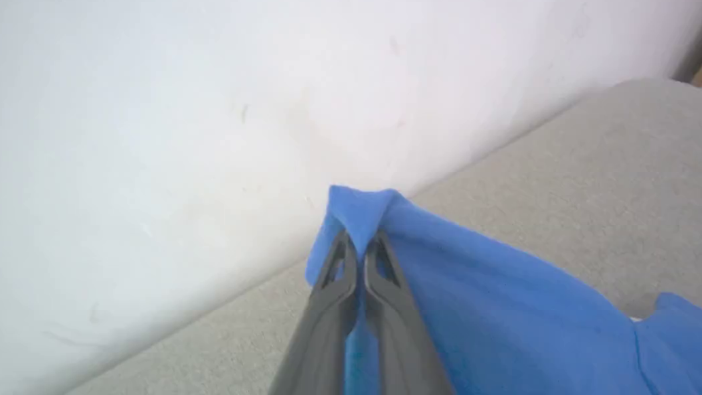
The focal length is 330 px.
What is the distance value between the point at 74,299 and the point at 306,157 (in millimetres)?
243

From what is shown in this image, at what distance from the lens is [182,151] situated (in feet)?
0.851

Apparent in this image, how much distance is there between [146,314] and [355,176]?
26.4 cm

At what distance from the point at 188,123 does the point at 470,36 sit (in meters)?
0.263

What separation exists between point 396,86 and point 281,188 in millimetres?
149

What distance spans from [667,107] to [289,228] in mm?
551

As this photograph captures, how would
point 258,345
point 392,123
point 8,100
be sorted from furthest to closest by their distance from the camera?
point 392,123 → point 258,345 → point 8,100

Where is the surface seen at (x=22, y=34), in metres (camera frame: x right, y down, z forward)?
(-0.175, -0.087, 0.174)

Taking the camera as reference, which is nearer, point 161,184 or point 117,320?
point 161,184

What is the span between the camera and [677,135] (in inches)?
15.28

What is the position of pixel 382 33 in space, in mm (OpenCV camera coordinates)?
(25, -135, 267)

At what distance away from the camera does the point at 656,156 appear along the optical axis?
363 millimetres

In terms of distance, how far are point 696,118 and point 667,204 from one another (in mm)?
225

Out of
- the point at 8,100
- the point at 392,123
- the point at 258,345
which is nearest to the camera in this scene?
the point at 8,100

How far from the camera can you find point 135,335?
37.3cm

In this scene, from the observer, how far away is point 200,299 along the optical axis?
0.382 m

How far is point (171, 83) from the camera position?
224 mm

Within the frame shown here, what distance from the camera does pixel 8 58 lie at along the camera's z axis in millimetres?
178

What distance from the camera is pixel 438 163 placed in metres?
0.420

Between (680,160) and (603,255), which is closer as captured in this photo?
(603,255)

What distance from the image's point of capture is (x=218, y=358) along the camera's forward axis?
0.265m

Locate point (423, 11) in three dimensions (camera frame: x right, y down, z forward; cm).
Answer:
(6.0, -15.7, 27.0)

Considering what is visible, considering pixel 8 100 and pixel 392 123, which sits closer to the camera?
pixel 8 100
